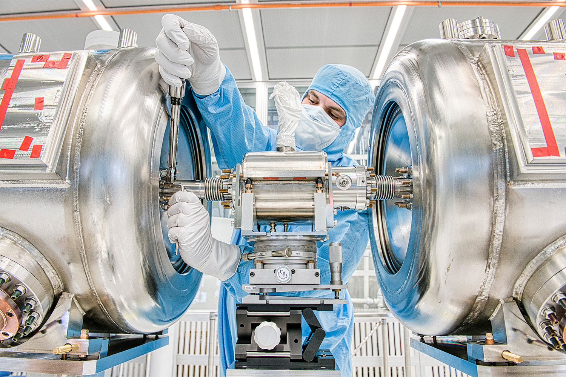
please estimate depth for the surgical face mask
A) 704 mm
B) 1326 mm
B)
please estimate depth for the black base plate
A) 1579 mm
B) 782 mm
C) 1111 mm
B)
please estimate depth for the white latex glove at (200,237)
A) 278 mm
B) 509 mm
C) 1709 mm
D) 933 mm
D)
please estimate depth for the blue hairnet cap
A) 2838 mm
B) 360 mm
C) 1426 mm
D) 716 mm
C)
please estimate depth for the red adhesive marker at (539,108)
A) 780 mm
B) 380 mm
A)
